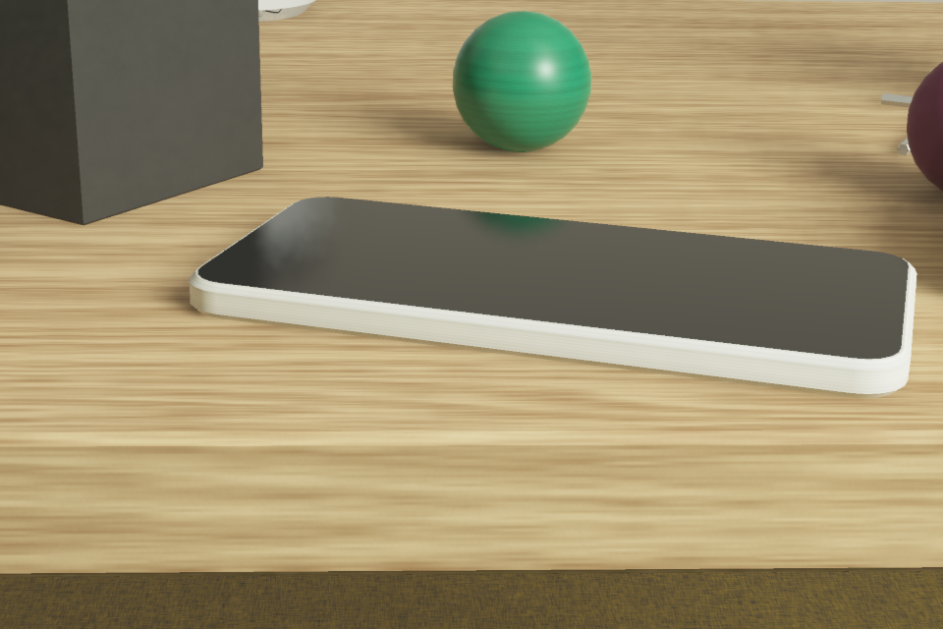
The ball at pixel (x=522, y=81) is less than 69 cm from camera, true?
yes
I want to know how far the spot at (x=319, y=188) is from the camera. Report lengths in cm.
43.6
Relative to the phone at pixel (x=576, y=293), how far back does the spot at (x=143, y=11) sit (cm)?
6.9
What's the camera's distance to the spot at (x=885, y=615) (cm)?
184.8
